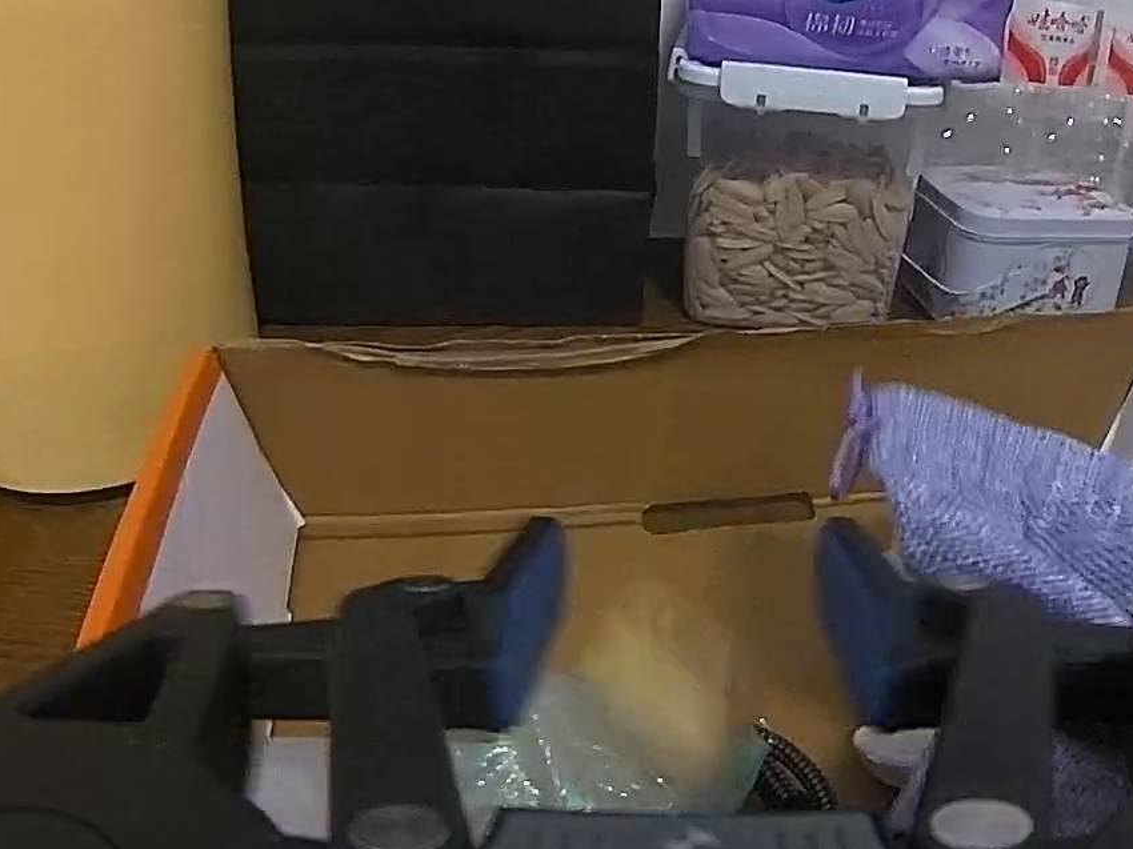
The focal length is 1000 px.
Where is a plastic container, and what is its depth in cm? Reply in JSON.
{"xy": [807, 176], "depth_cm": 43.3}
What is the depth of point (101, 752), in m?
0.06
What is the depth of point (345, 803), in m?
0.06
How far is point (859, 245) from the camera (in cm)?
44.3
